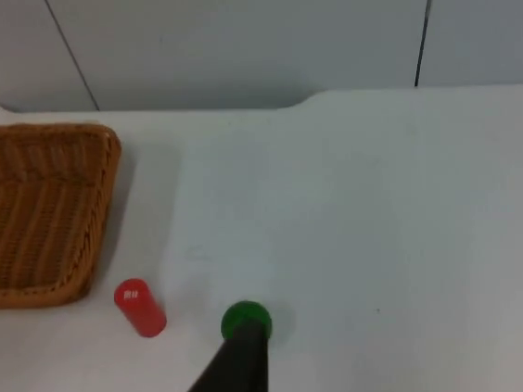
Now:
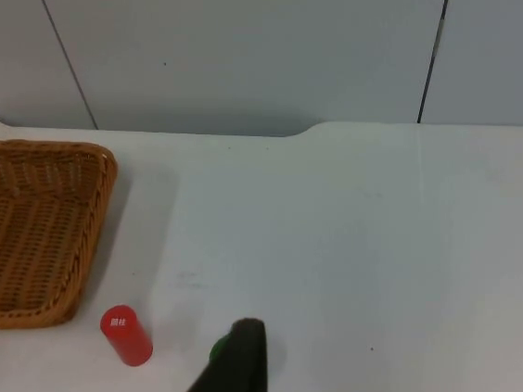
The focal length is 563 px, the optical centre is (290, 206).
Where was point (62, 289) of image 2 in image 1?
[75, 266]
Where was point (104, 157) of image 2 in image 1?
[107, 136]
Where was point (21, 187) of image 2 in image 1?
[28, 171]
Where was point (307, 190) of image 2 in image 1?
[308, 159]
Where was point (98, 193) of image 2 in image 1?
[104, 172]
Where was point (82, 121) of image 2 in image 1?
[84, 103]
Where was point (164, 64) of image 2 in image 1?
[160, 41]
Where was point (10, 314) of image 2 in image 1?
[26, 292]
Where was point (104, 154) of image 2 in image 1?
[107, 133]
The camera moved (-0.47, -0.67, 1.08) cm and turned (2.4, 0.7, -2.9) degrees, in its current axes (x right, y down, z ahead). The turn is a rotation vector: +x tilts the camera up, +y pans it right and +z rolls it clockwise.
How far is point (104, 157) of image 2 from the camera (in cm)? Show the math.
In image 1: (107, 136)
Lens distortion: small
Corrected for the turn = (107, 136) rotated by (-2.4, -0.7, 2.9) degrees = (103, 150)
Disparity in y = 150 - 157 = -7 px, too small to triangulate
Depth by eye: about 57.5 cm
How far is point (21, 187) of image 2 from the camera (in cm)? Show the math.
In image 1: (28, 171)
Lens distortion: small
Corrected for the turn = (28, 171) rotated by (-2.4, -0.7, 2.9) degrees = (22, 181)
Disparity in y = 181 - 187 = -6 px, too small to triangulate
Depth by eye: about 61.4 cm
